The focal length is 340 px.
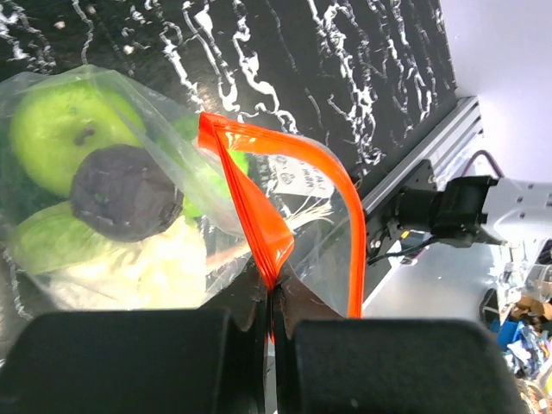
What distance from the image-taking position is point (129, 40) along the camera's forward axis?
28.1cm

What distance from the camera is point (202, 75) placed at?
1.056 feet

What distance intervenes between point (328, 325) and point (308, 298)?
0.055 meters

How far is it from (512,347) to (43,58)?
359.9 cm

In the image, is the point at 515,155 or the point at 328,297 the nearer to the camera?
the point at 328,297

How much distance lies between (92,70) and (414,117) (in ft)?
1.512

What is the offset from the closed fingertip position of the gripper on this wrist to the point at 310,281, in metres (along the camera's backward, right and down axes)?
(-0.286, 0.045, 0.073)

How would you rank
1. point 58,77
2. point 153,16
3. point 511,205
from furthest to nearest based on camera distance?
point 511,205 > point 153,16 > point 58,77

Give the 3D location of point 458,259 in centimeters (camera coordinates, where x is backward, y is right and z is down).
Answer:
(-67.6, 36.7, 9.9)

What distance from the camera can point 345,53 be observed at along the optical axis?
0.432 meters

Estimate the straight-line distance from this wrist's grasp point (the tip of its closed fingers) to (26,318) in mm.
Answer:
231

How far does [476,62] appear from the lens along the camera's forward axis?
618 millimetres

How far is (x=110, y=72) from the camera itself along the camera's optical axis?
27.2 cm

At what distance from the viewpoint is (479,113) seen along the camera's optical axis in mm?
669

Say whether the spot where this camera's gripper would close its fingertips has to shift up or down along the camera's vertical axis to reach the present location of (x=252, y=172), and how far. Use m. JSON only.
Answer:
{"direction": "up", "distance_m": 0.060}

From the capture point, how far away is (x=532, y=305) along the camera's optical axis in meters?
3.267

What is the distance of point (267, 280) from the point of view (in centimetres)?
10.1

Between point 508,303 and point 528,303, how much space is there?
3.176 m

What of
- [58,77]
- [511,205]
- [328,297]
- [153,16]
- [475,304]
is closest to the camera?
[58,77]

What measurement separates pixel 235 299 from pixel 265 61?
0.331 meters

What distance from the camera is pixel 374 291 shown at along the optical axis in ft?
1.684

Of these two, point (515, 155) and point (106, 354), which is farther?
point (515, 155)

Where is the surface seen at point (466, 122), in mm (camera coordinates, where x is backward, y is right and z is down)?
(-641, 363, -168)

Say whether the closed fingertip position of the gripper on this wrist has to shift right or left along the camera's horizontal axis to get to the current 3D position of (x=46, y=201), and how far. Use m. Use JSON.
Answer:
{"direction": "left", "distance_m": 0.148}

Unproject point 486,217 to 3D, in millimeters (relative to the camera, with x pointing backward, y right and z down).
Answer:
(-391, 246, 9)

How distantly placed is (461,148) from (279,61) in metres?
0.442

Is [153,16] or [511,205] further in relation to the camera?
[511,205]
